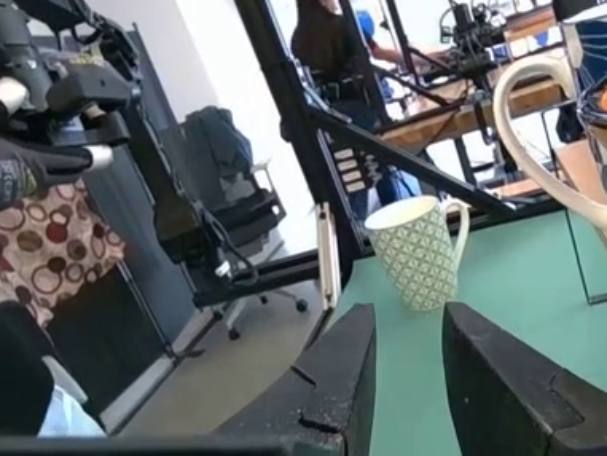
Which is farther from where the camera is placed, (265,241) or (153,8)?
(153,8)

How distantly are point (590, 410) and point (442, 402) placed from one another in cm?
36.6

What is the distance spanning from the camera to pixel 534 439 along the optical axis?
0.059 m

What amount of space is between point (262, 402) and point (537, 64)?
0.162 metres

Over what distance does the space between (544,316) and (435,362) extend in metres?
0.108

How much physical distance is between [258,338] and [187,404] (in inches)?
15.93

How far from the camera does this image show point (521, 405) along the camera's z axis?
0.062m

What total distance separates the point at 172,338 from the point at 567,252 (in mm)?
2091

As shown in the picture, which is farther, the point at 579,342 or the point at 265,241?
the point at 265,241

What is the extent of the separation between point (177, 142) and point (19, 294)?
2.816 ft

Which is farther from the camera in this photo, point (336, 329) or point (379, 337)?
point (379, 337)

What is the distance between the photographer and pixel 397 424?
395mm

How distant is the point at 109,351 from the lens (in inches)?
83.97

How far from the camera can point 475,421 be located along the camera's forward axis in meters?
0.081

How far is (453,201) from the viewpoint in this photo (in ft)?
1.944

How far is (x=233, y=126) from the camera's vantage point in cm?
229.2

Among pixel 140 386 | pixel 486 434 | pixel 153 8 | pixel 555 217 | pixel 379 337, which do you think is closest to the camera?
pixel 486 434

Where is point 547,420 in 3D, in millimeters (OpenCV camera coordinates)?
(29, 23, 58)

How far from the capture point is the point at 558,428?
5.6cm

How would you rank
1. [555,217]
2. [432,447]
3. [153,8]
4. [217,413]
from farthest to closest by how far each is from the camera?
[153,8], [217,413], [555,217], [432,447]

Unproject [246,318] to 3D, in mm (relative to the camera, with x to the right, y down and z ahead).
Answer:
(-266, 434, 2540)

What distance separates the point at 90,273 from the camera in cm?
212.8

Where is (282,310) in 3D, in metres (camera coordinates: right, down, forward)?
(-0.089, 0.383, 2.447)
